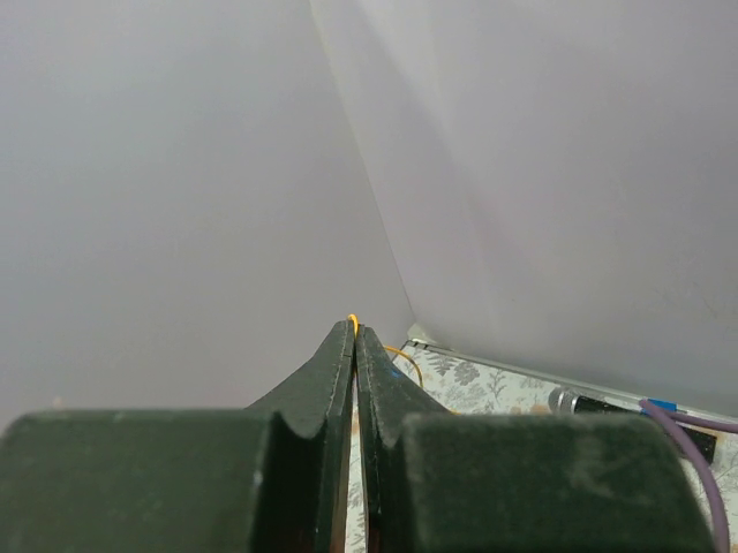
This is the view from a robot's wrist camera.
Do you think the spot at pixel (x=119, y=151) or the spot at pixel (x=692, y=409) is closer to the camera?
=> Should be the spot at pixel (x=119, y=151).
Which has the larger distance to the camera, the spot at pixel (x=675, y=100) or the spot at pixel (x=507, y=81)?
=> The spot at pixel (x=507, y=81) lies farther out.
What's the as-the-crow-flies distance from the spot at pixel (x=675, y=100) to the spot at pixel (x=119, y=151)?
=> roughly 66.9 centimetres
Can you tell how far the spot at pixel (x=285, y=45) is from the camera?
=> Estimated at 74.5 centimetres.
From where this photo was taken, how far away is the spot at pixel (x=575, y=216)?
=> Roughly 65.8 centimetres.
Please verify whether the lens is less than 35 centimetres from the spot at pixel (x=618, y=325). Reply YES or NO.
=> NO
